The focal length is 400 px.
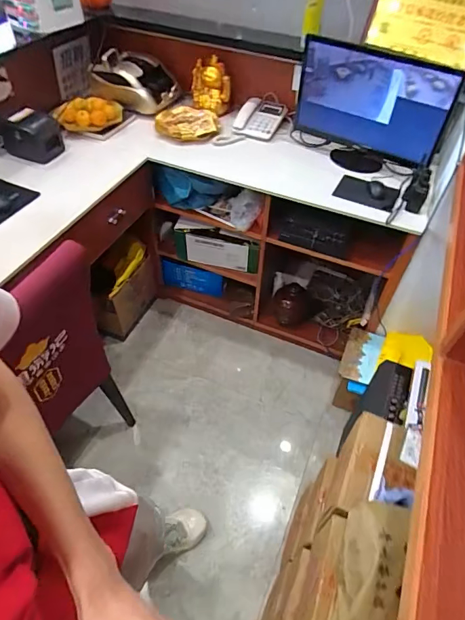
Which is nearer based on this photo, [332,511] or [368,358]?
[332,511]

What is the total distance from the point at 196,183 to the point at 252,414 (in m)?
0.933

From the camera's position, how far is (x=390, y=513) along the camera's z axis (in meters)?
0.689

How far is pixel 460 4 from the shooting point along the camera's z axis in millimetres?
1192

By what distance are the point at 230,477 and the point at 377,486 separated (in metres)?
0.808

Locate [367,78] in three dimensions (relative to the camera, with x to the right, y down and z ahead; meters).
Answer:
(0.422, -0.724, 1.235)

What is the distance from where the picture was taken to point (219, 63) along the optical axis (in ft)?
4.867

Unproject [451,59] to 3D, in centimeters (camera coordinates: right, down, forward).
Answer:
(72.9, -83.1, 130.2)

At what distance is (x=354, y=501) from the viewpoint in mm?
787

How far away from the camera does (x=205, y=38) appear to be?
1.459 m

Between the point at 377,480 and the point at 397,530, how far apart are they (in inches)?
5.80

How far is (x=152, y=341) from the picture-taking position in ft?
6.174

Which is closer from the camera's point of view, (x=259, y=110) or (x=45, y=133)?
(x=45, y=133)

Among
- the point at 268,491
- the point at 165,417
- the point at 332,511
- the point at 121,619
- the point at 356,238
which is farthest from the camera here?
the point at 165,417

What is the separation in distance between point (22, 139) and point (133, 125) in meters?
0.397

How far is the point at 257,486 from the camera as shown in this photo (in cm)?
147.8

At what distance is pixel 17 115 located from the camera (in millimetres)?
1293

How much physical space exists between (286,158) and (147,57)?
76.2 cm

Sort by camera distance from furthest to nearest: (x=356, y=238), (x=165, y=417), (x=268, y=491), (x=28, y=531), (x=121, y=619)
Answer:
(x=165, y=417), (x=268, y=491), (x=356, y=238), (x=28, y=531), (x=121, y=619)

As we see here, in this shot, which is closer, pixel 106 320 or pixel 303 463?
pixel 303 463

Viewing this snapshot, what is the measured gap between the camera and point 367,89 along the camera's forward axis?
1260 mm

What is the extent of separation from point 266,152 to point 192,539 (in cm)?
136.5

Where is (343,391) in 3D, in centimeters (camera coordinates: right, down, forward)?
(45.9, 33.6, 166.1)
